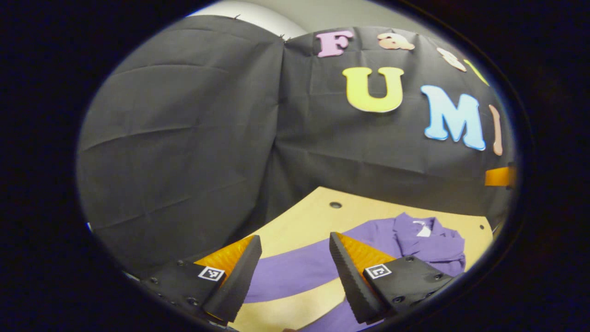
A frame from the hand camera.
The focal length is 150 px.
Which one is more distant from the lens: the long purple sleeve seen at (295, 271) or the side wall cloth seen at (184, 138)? side wall cloth
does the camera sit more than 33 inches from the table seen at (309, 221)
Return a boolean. False
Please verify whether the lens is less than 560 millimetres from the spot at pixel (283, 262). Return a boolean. True
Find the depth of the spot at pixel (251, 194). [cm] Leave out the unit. 104.3
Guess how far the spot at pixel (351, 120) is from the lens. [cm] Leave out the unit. 73.7
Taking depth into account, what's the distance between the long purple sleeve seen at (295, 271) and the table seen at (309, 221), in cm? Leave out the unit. 24.7
